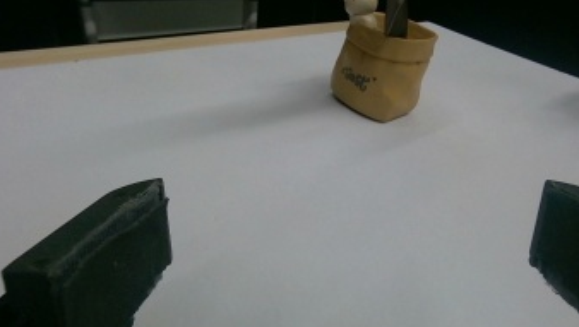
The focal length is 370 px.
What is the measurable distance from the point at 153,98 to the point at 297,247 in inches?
7.76

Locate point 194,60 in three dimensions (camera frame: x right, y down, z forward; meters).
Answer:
(-0.100, -0.109, 0.401)

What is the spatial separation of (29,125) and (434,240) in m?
0.286

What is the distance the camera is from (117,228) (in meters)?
0.069

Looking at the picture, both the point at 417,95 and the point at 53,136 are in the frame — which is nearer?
the point at 53,136

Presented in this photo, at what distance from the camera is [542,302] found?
0.190 meters

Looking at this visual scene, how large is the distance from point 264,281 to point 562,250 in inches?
5.40

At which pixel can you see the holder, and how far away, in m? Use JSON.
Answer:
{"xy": [381, 74], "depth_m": 0.309}

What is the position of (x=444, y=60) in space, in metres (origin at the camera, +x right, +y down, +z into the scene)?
(0.220, -0.146, 0.511)

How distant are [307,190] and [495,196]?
0.466ft

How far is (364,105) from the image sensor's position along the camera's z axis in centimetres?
32.9

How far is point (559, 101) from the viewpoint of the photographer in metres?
0.438

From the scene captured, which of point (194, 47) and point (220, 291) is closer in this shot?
point (220, 291)

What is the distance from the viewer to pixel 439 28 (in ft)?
2.181

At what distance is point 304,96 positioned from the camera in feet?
1.184

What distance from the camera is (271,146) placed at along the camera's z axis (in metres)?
0.284

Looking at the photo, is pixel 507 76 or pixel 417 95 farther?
pixel 507 76

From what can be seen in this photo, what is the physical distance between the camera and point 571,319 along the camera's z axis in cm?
18.3
